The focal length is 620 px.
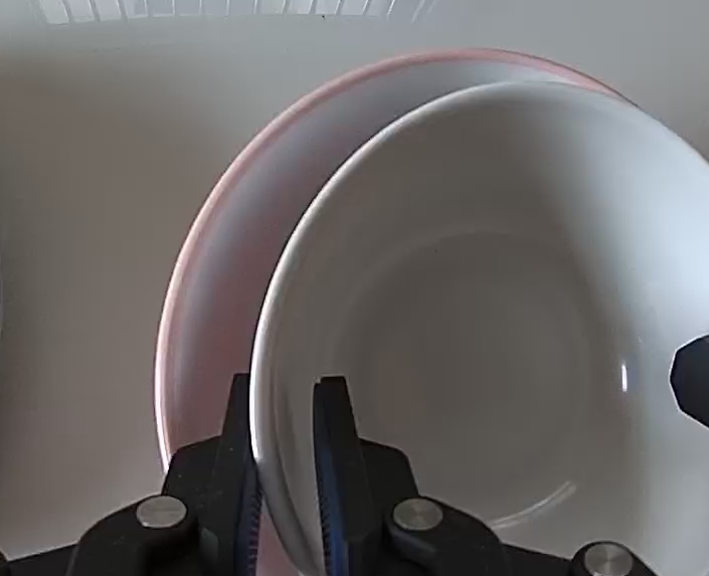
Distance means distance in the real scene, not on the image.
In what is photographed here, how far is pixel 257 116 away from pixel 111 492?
13.9 centimetres

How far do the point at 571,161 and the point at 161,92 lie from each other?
0.485ft

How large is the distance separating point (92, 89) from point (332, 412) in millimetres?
163

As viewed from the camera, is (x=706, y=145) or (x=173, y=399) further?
(x=706, y=145)

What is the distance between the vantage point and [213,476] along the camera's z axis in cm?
8.8

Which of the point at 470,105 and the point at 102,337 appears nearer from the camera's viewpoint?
the point at 470,105

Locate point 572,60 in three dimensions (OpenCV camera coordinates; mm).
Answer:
(98, -97, 247)

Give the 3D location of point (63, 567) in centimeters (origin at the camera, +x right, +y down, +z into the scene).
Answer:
(-3.7, 3.9, 7.0)

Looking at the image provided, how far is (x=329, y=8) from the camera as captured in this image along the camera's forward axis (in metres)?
0.228

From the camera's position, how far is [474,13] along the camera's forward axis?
24.1 centimetres

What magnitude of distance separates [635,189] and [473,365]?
0.059 meters

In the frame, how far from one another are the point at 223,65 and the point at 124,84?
3.8 cm

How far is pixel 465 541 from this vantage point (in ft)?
0.250

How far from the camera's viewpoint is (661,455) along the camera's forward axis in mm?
140

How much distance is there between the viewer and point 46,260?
18.7cm

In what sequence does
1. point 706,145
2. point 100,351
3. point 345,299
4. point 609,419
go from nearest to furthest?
point 345,299 < point 609,419 < point 100,351 < point 706,145

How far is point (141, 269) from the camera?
0.194 metres

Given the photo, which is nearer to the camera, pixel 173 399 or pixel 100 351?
pixel 173 399

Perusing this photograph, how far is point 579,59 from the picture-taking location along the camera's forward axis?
0.248 meters

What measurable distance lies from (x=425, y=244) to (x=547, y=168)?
33 millimetres

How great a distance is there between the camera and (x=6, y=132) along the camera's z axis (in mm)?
192

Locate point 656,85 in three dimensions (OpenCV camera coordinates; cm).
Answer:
(14.5, -9.1, 25.5)

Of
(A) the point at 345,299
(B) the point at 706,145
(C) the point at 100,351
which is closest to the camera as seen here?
(A) the point at 345,299
